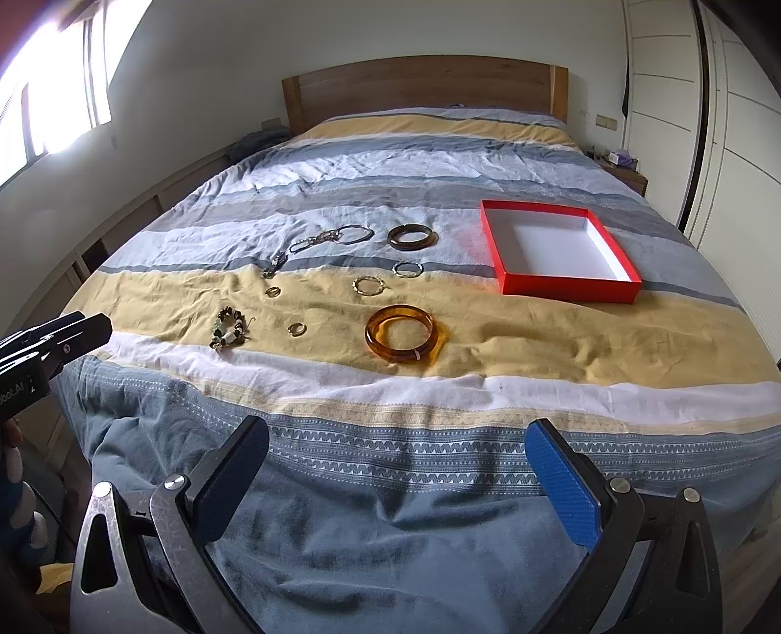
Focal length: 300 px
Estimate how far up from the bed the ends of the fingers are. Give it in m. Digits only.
0.108
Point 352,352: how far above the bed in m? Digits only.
0.000
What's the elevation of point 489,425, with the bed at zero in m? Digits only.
0.017
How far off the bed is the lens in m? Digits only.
0.226
